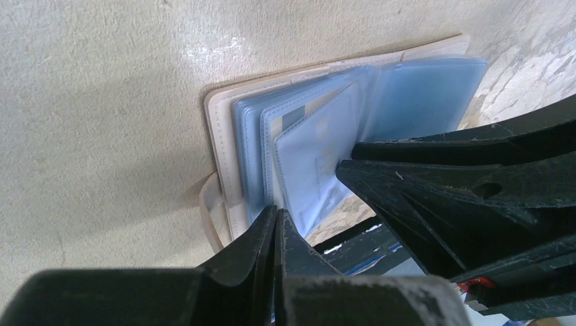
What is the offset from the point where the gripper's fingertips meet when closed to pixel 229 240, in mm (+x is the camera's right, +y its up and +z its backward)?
(-30, -20, -27)

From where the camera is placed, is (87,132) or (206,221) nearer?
(87,132)

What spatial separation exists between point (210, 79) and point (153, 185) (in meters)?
0.053

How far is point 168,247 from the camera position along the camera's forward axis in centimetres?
15.5

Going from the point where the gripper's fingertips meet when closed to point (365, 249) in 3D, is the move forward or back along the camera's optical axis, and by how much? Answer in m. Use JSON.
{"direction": "forward", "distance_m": 0.138}

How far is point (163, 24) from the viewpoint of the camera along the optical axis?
93 mm

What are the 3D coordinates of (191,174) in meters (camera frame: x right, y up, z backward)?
(-0.046, -0.004, -0.134)

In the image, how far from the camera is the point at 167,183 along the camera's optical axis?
13.0 cm

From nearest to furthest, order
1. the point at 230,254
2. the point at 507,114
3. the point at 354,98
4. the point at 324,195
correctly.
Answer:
the point at 230,254
the point at 354,98
the point at 324,195
the point at 507,114

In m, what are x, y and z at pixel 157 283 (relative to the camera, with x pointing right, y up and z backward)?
(-0.015, -0.013, -0.032)

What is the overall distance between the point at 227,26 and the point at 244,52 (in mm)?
11

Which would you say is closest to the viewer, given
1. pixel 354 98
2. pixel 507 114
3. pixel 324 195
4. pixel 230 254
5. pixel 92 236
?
pixel 230 254

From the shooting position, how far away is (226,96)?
0.384ft

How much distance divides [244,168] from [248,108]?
0.104 feet

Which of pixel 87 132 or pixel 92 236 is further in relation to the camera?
pixel 92 236

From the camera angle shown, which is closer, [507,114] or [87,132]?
[87,132]

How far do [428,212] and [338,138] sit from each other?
0.059 m

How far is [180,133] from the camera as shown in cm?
11.9

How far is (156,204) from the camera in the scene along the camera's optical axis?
13.4 cm

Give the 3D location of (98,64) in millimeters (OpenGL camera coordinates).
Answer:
(-61, 32, -91)

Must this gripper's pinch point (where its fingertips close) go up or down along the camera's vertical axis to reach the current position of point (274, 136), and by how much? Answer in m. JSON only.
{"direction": "up", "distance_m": 0.037}

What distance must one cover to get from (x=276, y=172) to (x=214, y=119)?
3.8cm

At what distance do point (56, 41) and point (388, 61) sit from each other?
139mm

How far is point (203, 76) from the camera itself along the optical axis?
11.0 cm

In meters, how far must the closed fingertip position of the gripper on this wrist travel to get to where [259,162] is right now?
0.030

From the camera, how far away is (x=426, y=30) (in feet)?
0.506

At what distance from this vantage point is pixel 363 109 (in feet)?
0.528
